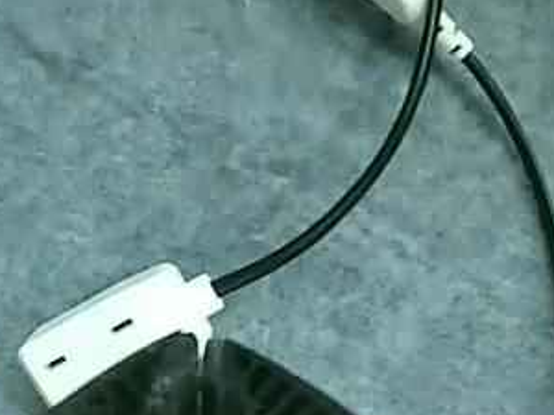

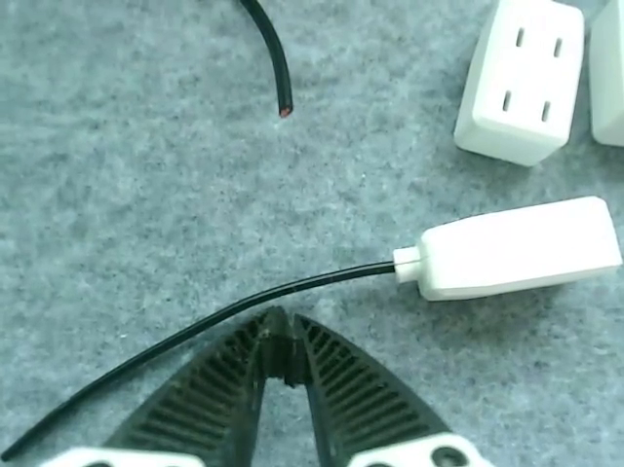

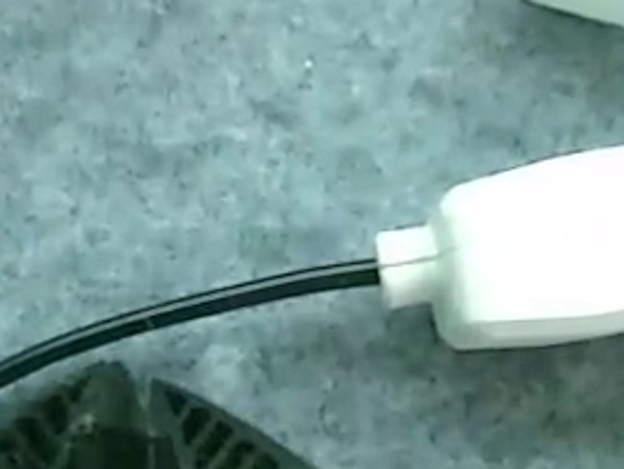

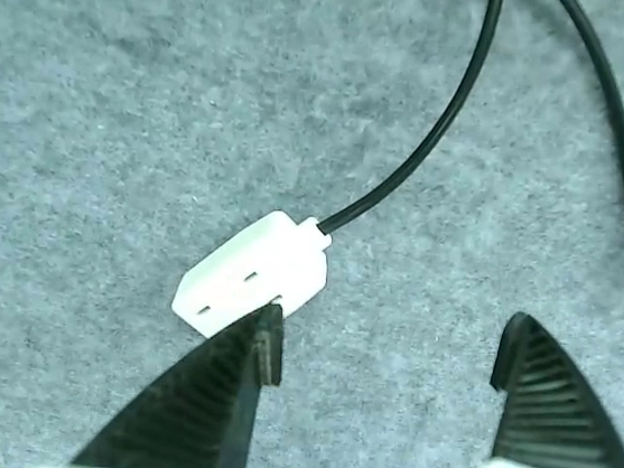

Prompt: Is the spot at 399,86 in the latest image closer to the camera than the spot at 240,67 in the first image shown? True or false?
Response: true

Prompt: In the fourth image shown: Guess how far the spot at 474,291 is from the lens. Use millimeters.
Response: approx. 189 mm

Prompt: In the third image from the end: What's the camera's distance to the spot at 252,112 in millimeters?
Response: approx. 152 mm

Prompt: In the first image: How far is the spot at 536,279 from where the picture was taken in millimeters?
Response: approx. 254 mm

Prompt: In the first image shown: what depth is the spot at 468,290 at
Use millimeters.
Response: approx. 253 mm

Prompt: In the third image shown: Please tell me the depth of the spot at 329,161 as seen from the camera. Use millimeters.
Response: approx. 145 mm

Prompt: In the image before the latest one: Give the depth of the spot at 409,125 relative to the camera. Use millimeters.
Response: approx. 147 mm

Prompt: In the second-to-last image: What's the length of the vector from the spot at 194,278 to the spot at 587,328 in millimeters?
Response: approx. 52 mm

